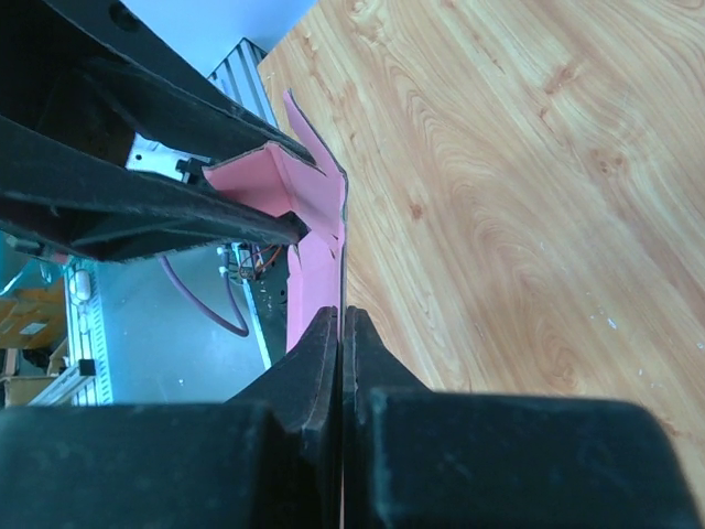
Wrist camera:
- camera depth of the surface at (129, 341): 74 centimetres.
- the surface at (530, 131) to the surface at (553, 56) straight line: 7 centimetres.
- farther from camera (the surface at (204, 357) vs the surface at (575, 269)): The surface at (204, 357).
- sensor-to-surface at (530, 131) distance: 42 centimetres.
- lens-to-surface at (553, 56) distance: 41 centimetres.
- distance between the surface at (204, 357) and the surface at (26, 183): 54 centimetres.
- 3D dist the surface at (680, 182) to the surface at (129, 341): 74 centimetres.
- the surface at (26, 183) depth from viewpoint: 12 centimetres.
